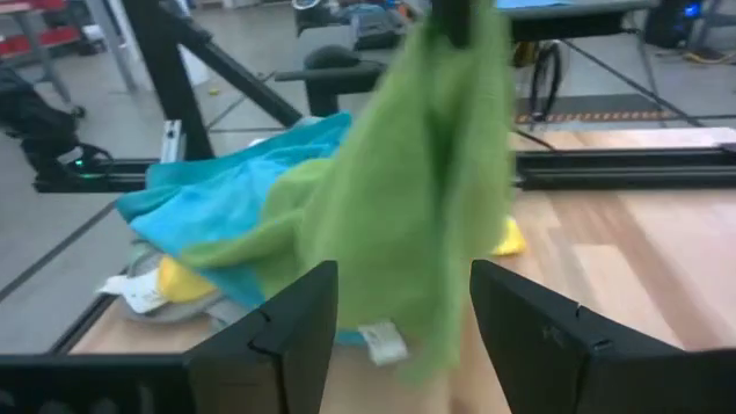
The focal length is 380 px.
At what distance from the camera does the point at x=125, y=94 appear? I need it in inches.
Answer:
Approximately 157.3 inches
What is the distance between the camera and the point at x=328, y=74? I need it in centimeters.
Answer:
Approximately 81.2 centimeters
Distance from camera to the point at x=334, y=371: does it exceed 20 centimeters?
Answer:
Yes
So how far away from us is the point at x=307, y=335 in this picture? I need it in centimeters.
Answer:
Approximately 7.1 centimeters
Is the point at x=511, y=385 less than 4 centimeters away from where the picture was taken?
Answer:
No
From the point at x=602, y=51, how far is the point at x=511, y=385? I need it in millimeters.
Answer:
Approximately 4948 millimeters
